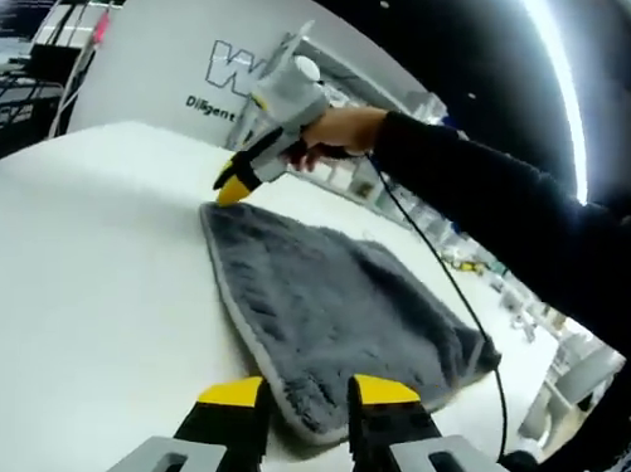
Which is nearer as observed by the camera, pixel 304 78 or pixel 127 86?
pixel 304 78

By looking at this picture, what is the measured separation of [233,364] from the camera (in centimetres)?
13.4

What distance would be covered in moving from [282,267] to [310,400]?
154 millimetres

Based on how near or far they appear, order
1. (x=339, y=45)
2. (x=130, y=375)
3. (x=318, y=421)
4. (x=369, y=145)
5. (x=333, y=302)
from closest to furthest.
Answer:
(x=130, y=375) < (x=318, y=421) < (x=333, y=302) < (x=369, y=145) < (x=339, y=45)

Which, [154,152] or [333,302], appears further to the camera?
[154,152]

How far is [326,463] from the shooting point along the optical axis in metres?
0.09

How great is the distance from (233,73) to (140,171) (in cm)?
244.6

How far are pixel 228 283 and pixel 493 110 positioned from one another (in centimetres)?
393.9

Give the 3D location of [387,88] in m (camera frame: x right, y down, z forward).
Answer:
(0.904, -1.861, 2.905)

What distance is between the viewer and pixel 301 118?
0.941 ft

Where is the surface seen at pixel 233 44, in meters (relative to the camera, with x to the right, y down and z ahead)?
(-0.766, -1.908, 2.041)

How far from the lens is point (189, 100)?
213.6 centimetres

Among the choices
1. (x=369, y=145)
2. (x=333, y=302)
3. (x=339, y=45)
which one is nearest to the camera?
(x=333, y=302)

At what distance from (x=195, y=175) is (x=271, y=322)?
1.266 ft

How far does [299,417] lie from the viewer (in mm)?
112

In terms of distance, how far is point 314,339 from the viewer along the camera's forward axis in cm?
18.3

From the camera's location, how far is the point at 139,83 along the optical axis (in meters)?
1.83

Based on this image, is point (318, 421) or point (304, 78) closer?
point (318, 421)

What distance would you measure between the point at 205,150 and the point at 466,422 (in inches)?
36.26

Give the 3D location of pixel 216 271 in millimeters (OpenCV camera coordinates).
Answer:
(-83, 28, 211)

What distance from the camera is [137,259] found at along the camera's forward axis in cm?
16.7

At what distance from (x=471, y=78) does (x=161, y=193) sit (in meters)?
3.50

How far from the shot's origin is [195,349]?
0.418 ft
